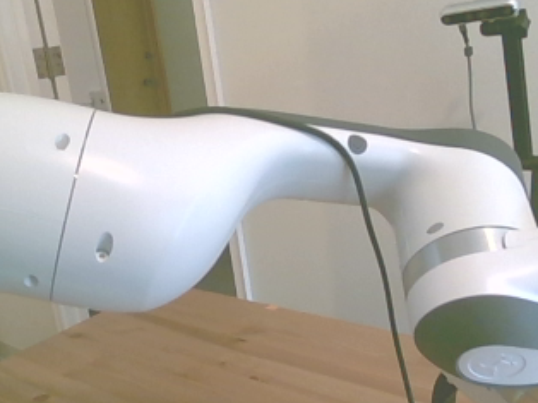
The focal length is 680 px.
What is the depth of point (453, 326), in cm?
39.6
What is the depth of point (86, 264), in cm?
32.7
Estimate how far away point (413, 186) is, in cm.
46.3
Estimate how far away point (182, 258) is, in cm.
34.3
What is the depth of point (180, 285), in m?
0.36
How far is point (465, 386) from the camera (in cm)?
58.1
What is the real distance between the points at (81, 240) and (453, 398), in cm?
41.9
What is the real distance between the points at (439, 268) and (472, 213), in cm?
4.3
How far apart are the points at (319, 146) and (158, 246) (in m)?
0.15
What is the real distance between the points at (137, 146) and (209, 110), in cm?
9.0
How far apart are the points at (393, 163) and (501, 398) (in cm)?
22.9
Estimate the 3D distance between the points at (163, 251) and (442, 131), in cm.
23.5
